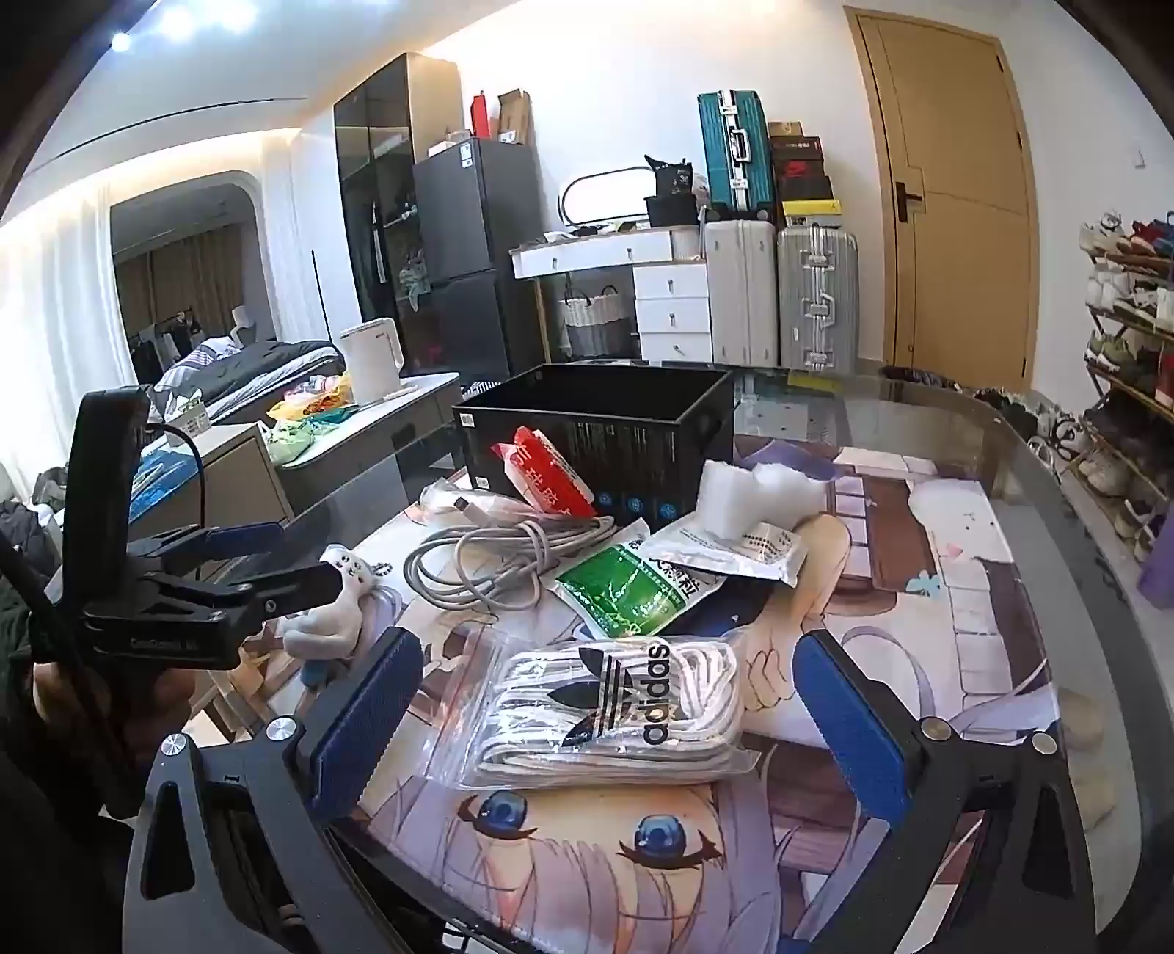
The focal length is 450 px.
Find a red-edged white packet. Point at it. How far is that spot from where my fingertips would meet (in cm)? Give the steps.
Where the fingertips would meet: pixel (610, 634), depth ≈ 12.9 cm
Red-edged white packet: pixel (544, 478), depth ≈ 24.5 cm
Forward = object depth - fingertip depth = 24.5 - 12.9 = 11.6 cm
Right of the fingertips ≈ -3.5 cm
Down from the fingertips ≈ -5.3 cm
Straight-line distance = √(forward² + right² + down²) = √(11.6² + (-3.5)² + (-5.3)²) = 13.2 cm
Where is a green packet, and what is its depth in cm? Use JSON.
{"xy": [625, 594], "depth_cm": 21.3}
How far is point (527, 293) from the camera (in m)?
2.27
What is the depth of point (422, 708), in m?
0.17
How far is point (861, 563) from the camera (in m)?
0.23
